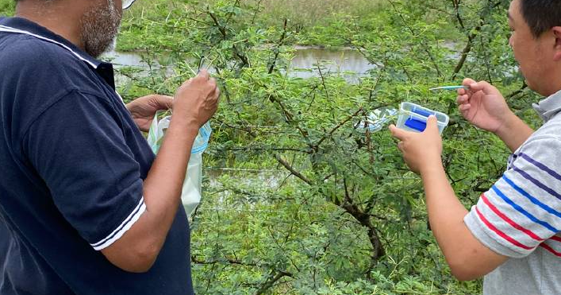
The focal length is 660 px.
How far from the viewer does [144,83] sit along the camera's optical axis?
2480 millimetres

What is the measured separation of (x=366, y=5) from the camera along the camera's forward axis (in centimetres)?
1423

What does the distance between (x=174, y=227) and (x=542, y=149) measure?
0.98 metres

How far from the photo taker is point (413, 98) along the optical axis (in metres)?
2.11

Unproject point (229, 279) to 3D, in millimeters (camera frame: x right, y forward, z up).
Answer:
(-188, 2513, -494)

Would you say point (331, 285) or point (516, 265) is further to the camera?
point (331, 285)

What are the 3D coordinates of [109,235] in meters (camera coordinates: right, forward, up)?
(-0.36, 1.43, -0.19)

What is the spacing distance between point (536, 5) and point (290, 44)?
124cm

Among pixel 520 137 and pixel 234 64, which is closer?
pixel 520 137

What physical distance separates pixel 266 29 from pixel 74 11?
0.82 m

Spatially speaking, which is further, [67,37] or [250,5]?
[250,5]

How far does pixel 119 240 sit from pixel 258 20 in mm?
1428

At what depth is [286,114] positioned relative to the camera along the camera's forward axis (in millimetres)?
2130

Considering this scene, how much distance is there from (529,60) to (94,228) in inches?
40.2

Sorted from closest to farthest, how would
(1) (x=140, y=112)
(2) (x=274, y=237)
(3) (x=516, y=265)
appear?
(3) (x=516, y=265)
(1) (x=140, y=112)
(2) (x=274, y=237)

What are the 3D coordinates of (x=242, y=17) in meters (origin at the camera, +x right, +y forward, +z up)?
(-0.15, 2.57, 0.50)

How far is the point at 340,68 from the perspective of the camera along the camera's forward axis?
268 cm

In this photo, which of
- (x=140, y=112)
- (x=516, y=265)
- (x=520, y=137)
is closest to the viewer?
(x=516, y=265)

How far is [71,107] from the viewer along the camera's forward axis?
55.5 inches

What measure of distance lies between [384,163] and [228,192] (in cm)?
97

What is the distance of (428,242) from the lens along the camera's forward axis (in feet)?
7.66

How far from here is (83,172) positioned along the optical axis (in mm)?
1387

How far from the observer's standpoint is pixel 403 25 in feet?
9.00
